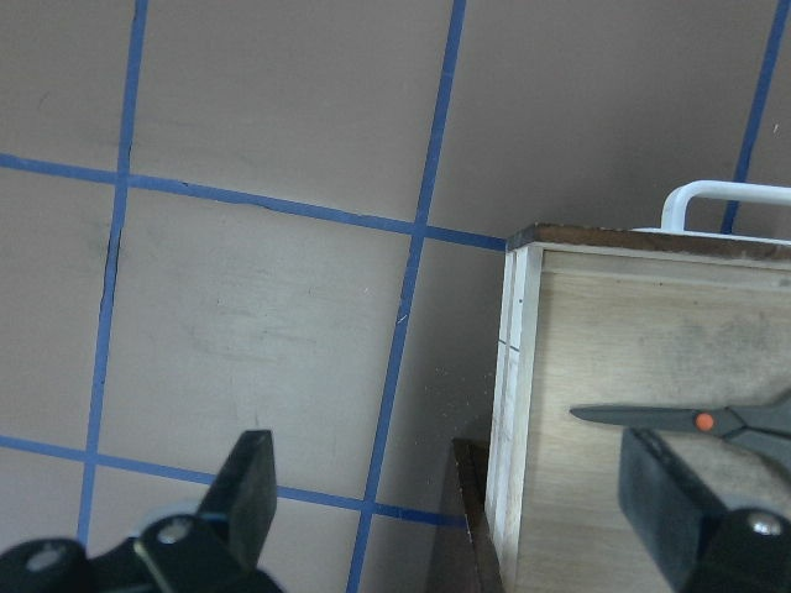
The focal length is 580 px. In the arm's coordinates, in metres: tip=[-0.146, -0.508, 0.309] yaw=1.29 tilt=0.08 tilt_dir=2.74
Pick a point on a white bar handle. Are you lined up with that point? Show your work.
White bar handle: at (714, 190)
Spot straight below the gripper: (425, 296)
Error right in the image ≈ 0.172 m
Error up in the image ≈ 0.075 m
Image right, in the arm's axes = (cos(yaw), sin(yaw)) = (cos(1.29), sin(1.29)) = (0.277, 0.961)
Image up, in the arm's axes = (-sin(yaw), cos(yaw)) = (-0.961, 0.277)
Move = error right · image right + error up · image up = 0.172 · (0.277, 0.961) + 0.075 · (-0.961, 0.277) = (-0.024, 0.186) m
Goal = tip + move = (-0.146, -0.508) + (-0.024, 0.186) = (-0.170, -0.322) m
Distance to move = √((-0.024)² + 0.186²) = 0.188 m
Lined up (within 0.02 m)? 0.188 ≥ 0.02, so no
